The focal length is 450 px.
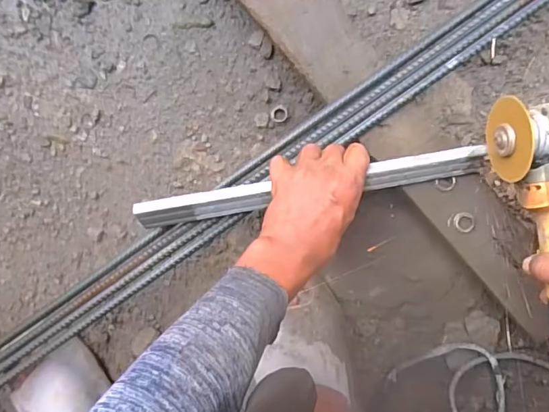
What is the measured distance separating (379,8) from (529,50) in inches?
7.01

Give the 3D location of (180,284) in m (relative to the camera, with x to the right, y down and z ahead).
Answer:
(-0.122, 0.102, 0.585)

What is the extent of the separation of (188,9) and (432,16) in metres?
0.29

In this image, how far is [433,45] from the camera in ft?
1.52

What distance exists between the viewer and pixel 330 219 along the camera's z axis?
406 mm

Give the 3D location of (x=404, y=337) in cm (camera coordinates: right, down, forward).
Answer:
(15.7, 15.9, 54.6)

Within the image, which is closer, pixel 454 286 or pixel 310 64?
pixel 310 64

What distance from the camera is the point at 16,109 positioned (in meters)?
0.58

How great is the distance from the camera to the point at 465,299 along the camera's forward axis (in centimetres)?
53.3

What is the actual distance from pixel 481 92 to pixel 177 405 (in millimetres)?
469

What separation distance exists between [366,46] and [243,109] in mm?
166

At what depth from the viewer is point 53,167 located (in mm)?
590

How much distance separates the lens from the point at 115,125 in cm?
58.0

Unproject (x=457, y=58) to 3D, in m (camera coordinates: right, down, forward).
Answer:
(0.187, -0.151, 0.461)

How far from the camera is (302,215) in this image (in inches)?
16.05

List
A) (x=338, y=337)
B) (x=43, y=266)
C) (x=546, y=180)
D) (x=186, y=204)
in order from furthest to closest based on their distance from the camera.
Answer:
(x=43, y=266)
(x=338, y=337)
(x=186, y=204)
(x=546, y=180)

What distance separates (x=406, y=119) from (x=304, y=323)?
0.824 ft

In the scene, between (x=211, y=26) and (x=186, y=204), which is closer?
(x=186, y=204)

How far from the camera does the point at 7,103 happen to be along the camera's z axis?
1.912 ft

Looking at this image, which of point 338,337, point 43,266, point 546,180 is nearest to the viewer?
point 546,180

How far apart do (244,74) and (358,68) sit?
149 millimetres

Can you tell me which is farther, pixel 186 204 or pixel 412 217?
pixel 412 217

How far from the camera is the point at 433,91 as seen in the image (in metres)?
0.53
